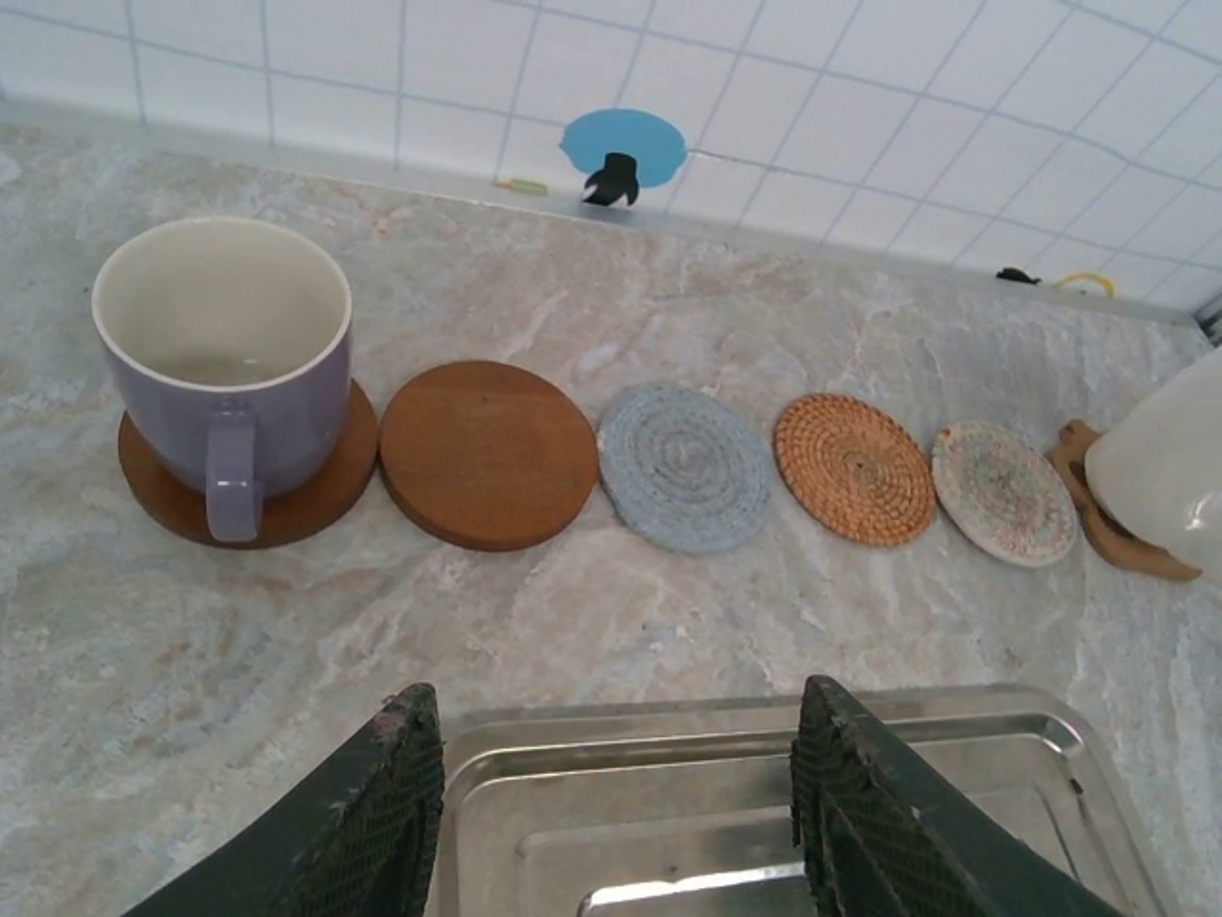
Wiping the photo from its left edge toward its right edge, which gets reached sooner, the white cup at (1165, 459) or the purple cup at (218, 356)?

the purple cup

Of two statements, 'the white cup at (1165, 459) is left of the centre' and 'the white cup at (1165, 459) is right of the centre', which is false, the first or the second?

the first

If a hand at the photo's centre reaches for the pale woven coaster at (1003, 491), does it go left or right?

right

